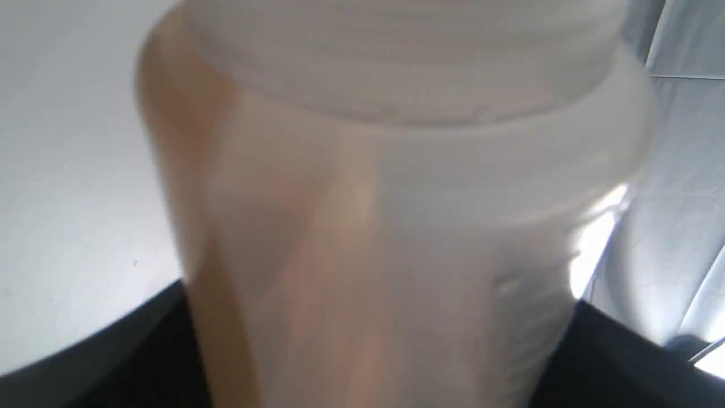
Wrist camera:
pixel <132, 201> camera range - 31.5 centimetres
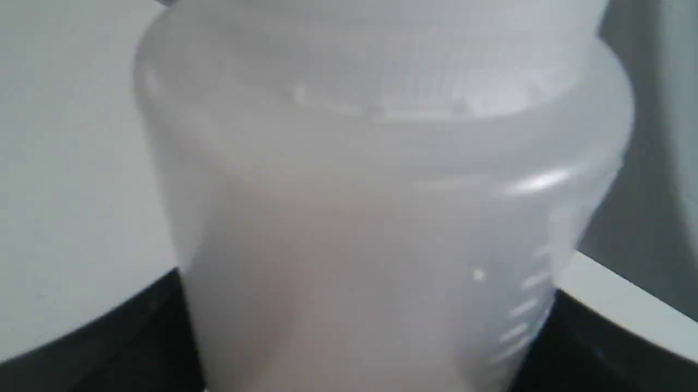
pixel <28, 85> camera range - 51.9 centimetres
